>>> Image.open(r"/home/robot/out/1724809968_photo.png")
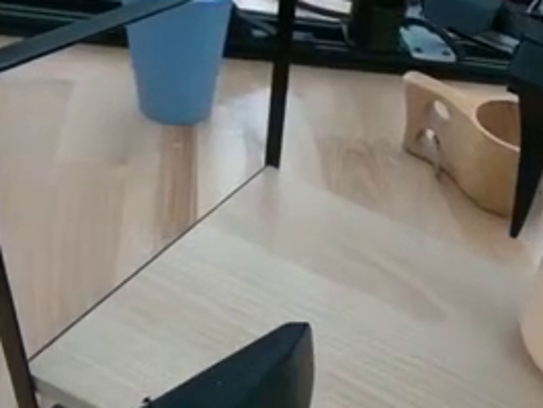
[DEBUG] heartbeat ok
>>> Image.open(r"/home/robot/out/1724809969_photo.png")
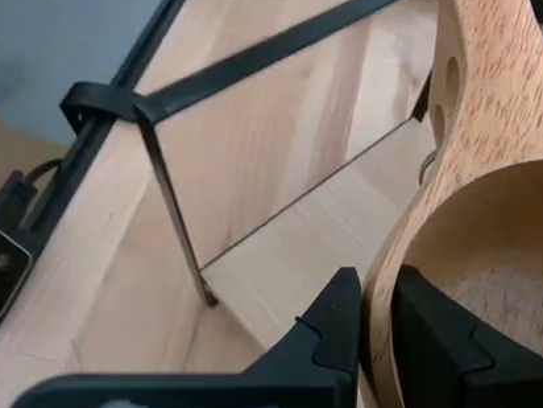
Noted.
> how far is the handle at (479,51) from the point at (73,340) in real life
Roughly 268 mm.
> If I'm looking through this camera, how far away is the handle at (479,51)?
Roughly 107 mm.
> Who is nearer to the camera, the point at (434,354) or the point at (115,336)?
The point at (434,354).
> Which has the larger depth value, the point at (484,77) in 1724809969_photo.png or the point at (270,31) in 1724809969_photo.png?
The point at (270,31) in 1724809969_photo.png.
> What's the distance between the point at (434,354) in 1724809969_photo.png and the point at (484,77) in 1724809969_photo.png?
Roughly 74 mm.
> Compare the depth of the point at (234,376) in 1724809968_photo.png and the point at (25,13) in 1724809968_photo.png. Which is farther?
The point at (25,13) in 1724809968_photo.png.
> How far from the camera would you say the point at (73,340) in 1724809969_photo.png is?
Roughly 272 mm.
